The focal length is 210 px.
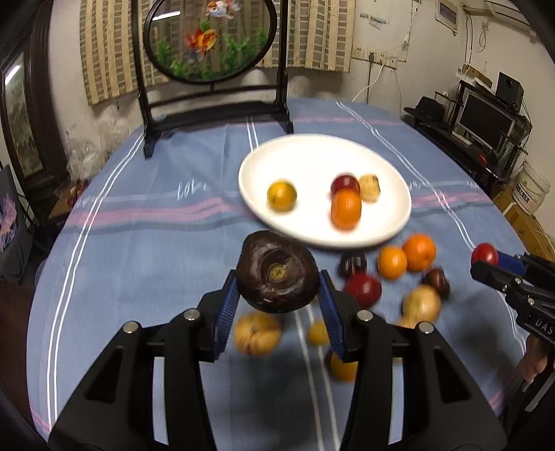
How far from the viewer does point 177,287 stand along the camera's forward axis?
0.665 ft

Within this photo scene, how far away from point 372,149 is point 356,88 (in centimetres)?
92.2

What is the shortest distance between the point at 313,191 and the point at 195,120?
0.35m

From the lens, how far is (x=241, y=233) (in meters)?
0.25

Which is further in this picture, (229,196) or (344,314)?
(229,196)

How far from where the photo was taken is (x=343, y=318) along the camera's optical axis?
0.252 feet

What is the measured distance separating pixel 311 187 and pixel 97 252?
1.096 feet

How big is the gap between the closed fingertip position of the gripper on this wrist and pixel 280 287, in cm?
2.7

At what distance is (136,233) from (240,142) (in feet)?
0.94

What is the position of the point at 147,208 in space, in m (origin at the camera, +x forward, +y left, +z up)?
(0.281, 0.196, 0.017)

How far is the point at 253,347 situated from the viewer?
0.483 feet

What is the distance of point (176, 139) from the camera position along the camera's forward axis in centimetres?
44.5

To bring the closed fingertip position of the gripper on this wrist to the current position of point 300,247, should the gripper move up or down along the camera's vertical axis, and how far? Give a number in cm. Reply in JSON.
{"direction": "up", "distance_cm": 2.0}

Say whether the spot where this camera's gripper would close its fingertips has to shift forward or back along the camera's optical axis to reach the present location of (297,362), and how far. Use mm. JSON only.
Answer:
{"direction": "forward", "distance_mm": 28}

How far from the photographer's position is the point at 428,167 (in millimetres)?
381

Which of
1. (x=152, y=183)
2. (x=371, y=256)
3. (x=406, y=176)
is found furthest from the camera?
(x=406, y=176)

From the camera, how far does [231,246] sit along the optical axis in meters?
0.24

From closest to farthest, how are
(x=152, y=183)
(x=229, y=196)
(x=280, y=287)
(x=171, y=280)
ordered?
(x=280, y=287), (x=171, y=280), (x=229, y=196), (x=152, y=183)

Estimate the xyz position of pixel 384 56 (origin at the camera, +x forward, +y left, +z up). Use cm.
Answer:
(88.4, -65.5, 99.8)

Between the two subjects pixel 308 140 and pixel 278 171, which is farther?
pixel 308 140

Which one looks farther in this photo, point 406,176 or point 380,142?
point 380,142

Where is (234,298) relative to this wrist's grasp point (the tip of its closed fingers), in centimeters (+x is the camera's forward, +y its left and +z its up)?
(-2.5, 2.2, -0.7)

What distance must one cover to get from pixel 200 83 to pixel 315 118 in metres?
0.31

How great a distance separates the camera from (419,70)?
0.93 meters

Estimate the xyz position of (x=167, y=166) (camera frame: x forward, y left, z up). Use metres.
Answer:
(0.362, 0.212, 0.103)

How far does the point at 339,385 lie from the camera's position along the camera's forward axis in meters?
0.14

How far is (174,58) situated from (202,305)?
0.51 metres
